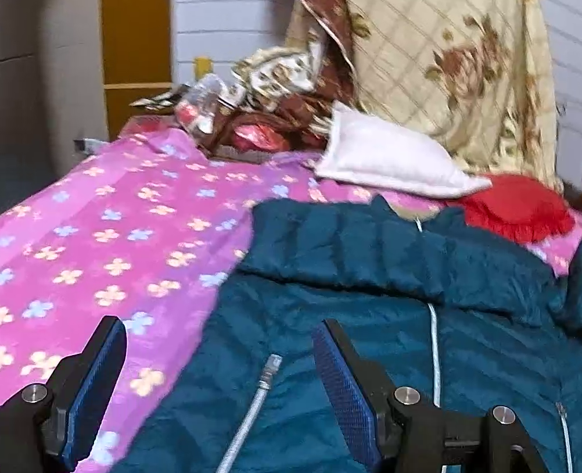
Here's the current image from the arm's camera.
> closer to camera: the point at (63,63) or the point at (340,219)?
point at (340,219)
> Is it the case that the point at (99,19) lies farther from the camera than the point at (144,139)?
yes
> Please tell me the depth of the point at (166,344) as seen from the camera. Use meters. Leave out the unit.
0.358
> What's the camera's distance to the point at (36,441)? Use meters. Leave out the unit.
0.050
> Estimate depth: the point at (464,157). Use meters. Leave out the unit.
1.109
